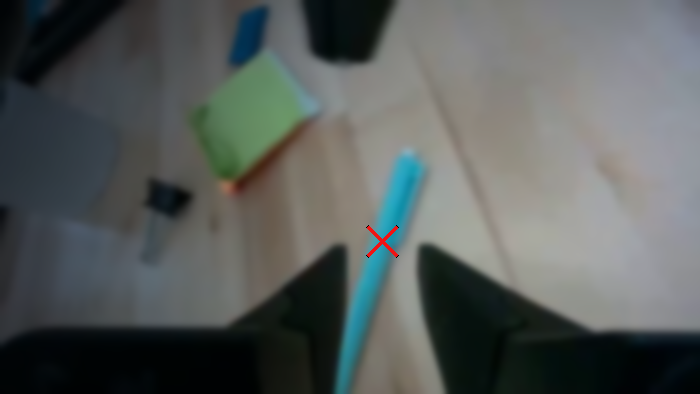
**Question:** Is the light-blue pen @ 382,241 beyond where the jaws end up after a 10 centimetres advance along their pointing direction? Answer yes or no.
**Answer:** no

